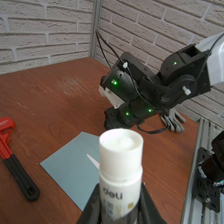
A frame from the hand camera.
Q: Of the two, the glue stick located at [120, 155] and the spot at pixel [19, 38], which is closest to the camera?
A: the glue stick located at [120, 155]
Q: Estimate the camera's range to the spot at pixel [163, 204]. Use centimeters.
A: around 29.7 centimeters
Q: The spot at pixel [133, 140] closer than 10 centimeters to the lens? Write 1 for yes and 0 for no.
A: 1
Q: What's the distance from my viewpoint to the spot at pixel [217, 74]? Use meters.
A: around 0.188 meters
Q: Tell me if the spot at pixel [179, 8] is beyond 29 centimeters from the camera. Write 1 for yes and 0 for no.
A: 1
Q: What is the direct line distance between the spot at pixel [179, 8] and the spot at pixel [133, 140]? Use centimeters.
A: around 64.6 centimeters
